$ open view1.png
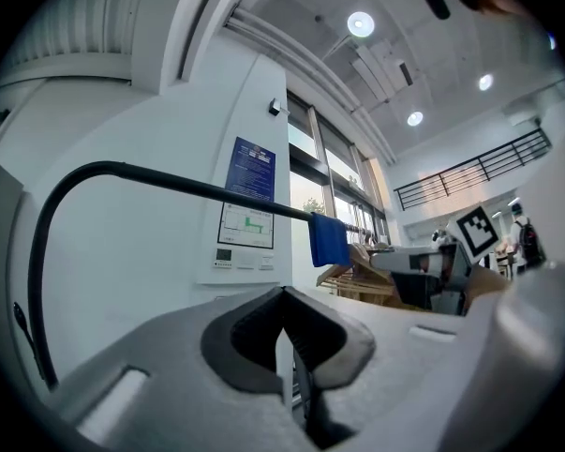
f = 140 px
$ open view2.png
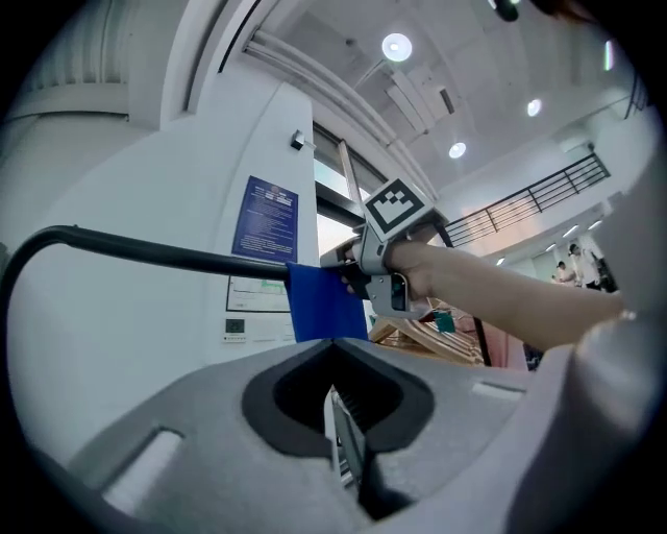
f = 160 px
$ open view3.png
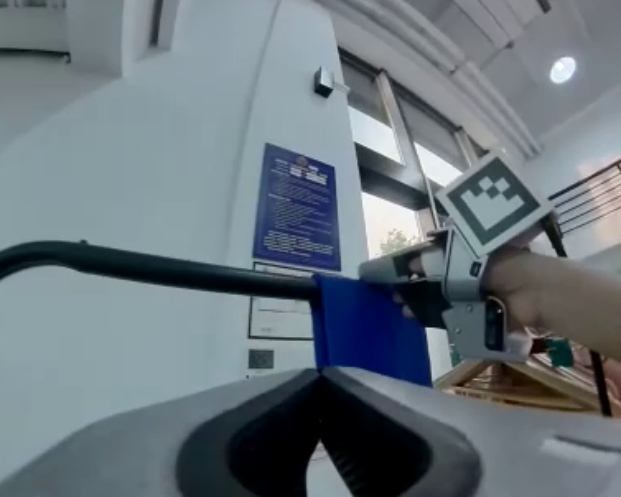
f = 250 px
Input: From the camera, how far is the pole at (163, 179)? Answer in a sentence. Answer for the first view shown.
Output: The distance between the lens and the pole at (163, 179) is 0.175 m.
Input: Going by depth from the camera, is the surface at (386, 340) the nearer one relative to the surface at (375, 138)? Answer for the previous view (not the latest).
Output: Yep.
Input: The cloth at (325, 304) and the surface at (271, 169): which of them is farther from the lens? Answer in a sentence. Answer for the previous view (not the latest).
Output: Between the surface at (271, 169) and the cloth at (325, 304), the one that lies farther from the camera is the surface at (271, 169).
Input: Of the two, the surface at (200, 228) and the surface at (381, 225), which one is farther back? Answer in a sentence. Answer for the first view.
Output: Of the two, the surface at (200, 228) and the surface at (381, 225), the farther is the surface at (381, 225).
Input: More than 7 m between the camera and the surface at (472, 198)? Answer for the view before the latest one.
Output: Nope.
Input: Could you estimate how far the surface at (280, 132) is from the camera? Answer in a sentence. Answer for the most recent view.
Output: The surface at (280, 132) sits 0.930 m from the camera.
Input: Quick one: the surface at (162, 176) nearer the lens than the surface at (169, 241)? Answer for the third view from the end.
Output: Yep.
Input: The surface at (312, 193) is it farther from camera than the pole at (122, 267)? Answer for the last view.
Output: Yep.
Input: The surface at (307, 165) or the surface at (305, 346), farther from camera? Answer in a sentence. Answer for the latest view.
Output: Depth comparison of the surface at (307, 165) and the surface at (305, 346): the farther is the surface at (307, 165).
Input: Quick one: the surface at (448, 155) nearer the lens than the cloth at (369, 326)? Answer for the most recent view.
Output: Nope.
